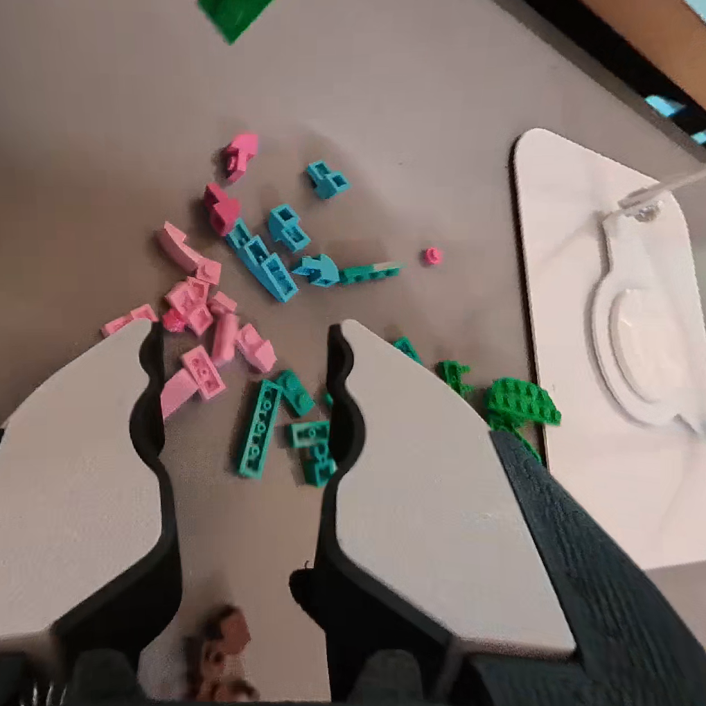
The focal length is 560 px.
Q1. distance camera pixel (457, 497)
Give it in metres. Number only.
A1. 0.084

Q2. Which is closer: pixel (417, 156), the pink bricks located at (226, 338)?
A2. pink bricks located at (226, 338)

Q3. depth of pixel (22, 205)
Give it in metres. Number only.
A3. 0.148

